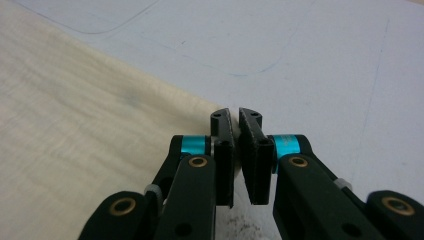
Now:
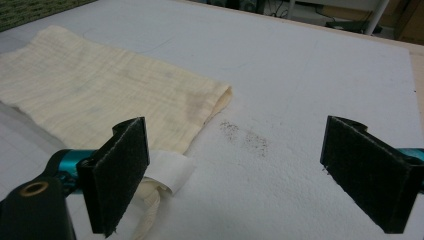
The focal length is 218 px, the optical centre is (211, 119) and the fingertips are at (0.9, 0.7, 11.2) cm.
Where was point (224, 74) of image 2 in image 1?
[236, 86]
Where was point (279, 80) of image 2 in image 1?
[332, 106]
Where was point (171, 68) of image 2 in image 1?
[136, 82]
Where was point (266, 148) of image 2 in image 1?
out of view
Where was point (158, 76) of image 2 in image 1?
[113, 103]
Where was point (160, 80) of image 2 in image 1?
[116, 113]
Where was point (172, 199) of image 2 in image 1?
out of view
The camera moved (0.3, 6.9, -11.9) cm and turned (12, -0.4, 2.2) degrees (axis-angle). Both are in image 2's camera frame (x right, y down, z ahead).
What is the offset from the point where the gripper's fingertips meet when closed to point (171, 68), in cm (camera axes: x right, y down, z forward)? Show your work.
Same point in image 1: (136, 82)
Lens distortion: small
Without the rotation = (136, 82) rotated by (-12, 0.4, -2.2) degrees = (138, 131)
Parallax in y = 131 - 68 = 63 px
Pixels from centre = 131 - 119 = 12 px
Depth = (focal length · move down - pixels from centre · move ahead) / parallax = (218 · 6.9 - 12 · (-11.9)) / 63 = (1504.2 - (-142.8)) / 63 = 1647 / 63 = 26.1 cm
Right of the camera = (x - centre x) · depth / focal length = (171 - 211) · 26.1 / 218 = -4.8 cm
Down from the camera = (y - centre y) · depth / focal length = (68 - 119) · 26.1 / 218 = -6.1 cm
Offset = (right, down, depth) - fingertips = (-4.8, -6.1, 26.1) - (0.9, 0.7, 11.2) = (-5.7, -6.8, 14.9) cm
Between the fingers? no
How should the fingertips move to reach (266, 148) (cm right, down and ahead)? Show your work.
Same point in image 1: out of view, so can't triangulate
Estimated depth ≈ 18.9 cm
Right of the camera = (x - centre x) · depth / focal length = (266 - 211) · 18.9 / 218 = 4.8 cm
Down from the camera = (y - centre y) · depth / focal length = (148 - 119) · 18.9 / 218 = 2.5 cm
Offset = (right, down, depth) - fingertips = (4.8, 2.5, 18.9) - (0.9, 0.7, 11.2) = (3.9, 1.8, 7.7) cm
Between the fingers? no
